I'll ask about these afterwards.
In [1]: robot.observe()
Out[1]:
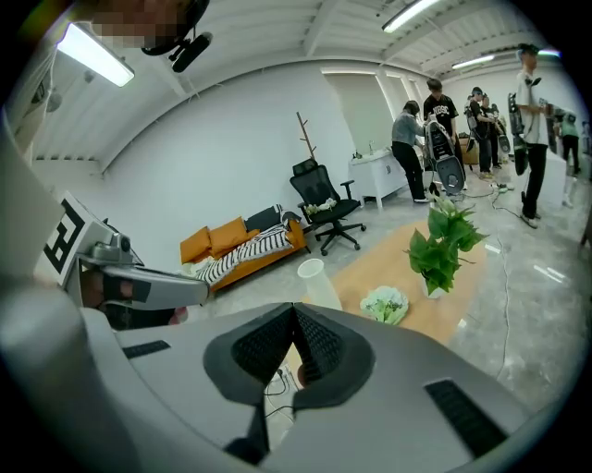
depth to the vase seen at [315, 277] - 0.4 metres
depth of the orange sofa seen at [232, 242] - 1.8 metres
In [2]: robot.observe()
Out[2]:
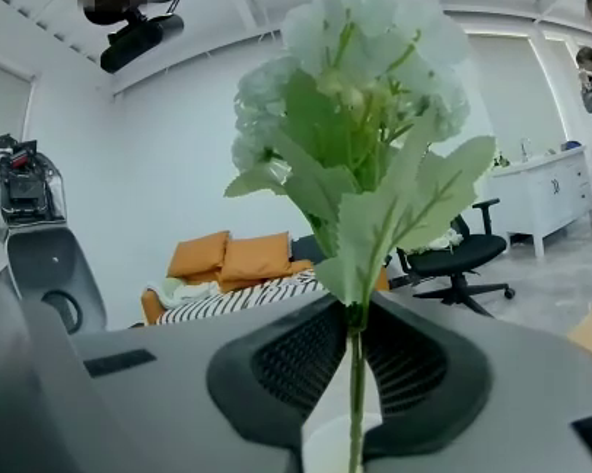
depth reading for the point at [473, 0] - 1.0 metres
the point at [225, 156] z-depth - 2.0 metres
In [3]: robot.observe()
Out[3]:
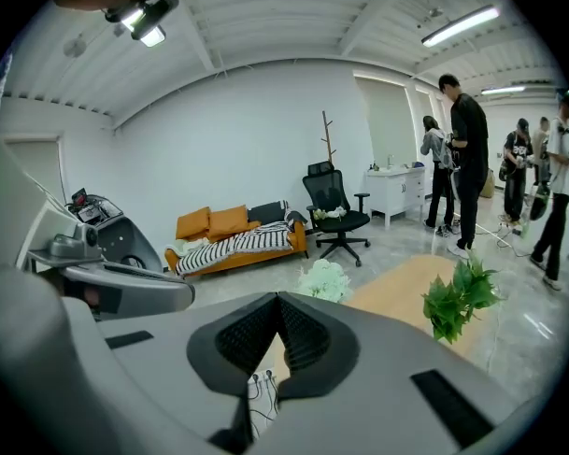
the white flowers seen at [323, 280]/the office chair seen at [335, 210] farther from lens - the office chair
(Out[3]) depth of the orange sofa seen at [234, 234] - 1.8 metres
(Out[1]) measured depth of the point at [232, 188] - 1.8 metres
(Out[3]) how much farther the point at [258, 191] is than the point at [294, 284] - 0.6 metres
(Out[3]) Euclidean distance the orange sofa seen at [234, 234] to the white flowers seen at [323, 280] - 1.7 metres
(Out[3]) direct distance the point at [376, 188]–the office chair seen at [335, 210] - 1.0 metres
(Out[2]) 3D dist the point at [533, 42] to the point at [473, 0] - 1.2 metres
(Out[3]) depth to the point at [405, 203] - 1.8 metres
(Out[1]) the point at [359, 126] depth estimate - 2.0 metres
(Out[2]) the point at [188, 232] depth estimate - 2.1 metres
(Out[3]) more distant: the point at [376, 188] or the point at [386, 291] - the point at [376, 188]
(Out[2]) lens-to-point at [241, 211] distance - 2.0 metres
